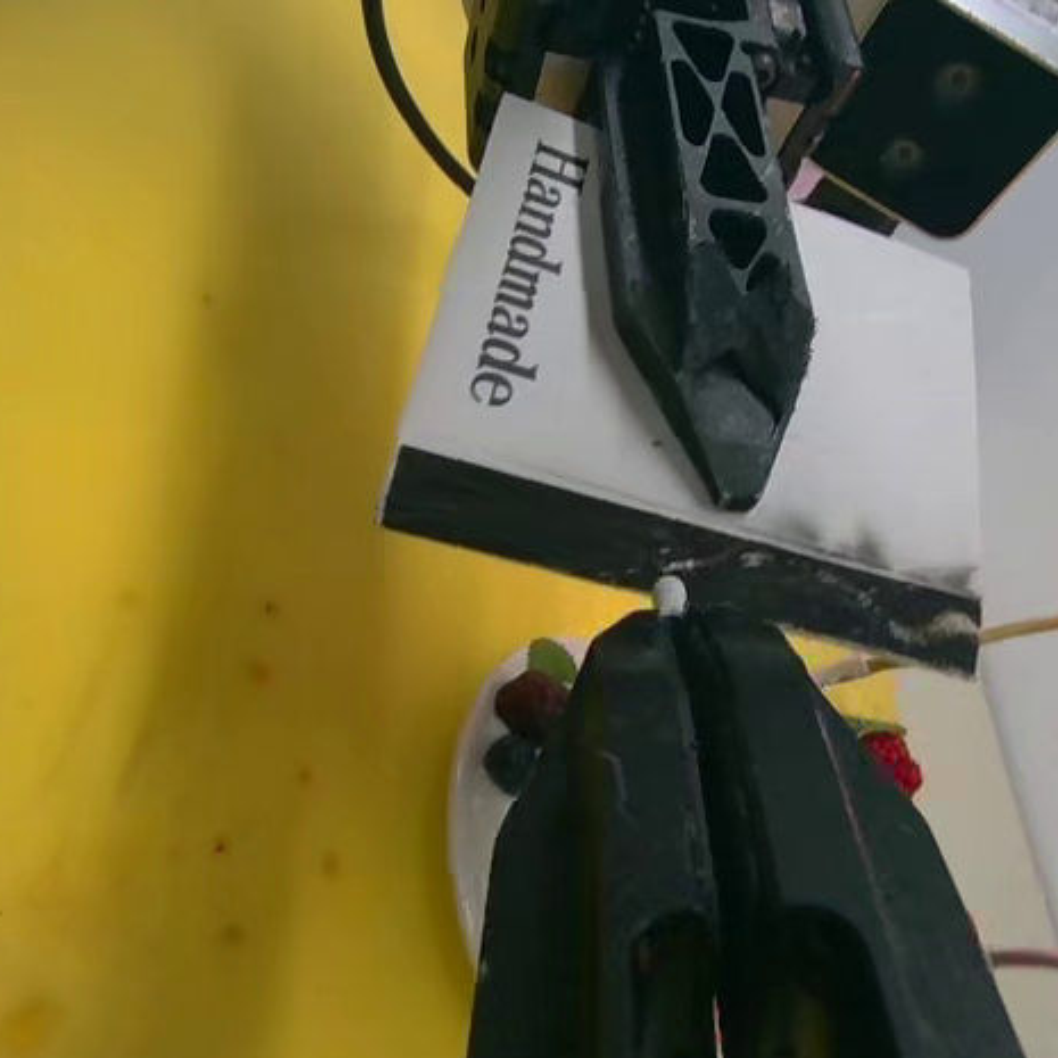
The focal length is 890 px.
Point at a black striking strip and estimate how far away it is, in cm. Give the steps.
Location: (444, 499)
Edge pixels: (389, 484), (977, 635)
Span in pixels = √((977 − 389)² + (635 − 484)²) = 607 px
True span ≈ 7.8 cm
Depth = focal length × true span / span in pixels = 890 × 7.8 / 607 = 11.4 cm
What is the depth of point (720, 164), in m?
0.125
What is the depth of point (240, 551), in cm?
19.2
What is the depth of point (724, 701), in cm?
7.5
